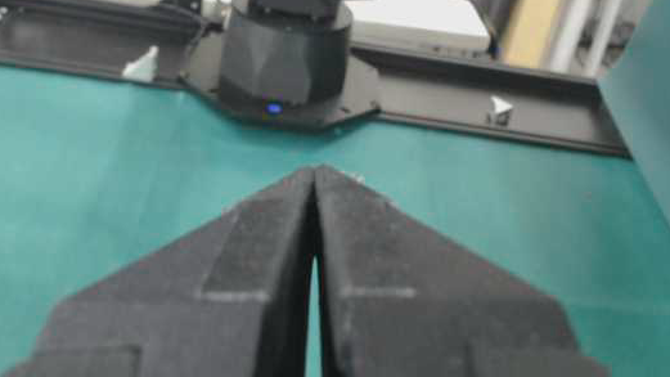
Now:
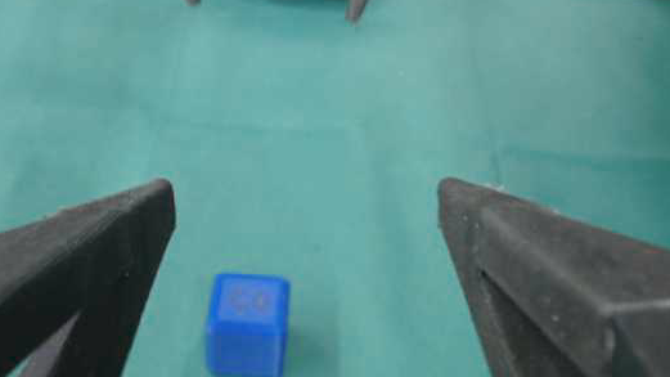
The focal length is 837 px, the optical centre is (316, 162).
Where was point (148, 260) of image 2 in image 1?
on the gripper
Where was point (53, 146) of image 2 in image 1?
[21, 263]
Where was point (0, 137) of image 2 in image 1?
out of view
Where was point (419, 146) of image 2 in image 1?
hidden
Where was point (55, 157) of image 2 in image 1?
[23, 274]
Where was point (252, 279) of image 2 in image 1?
out of view
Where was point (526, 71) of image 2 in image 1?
[482, 219]
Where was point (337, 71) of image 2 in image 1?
hidden
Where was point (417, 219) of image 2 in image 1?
hidden
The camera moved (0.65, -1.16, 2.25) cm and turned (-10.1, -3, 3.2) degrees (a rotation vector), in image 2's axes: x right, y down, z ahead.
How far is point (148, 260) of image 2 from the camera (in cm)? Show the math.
Match in image 1: it moves with the camera, so can't triangulate
Depth by eye ~ 14.2 cm
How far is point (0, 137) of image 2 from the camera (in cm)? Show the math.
Match in image 1: out of view, so can't triangulate
Depth by eye ~ 53.5 cm
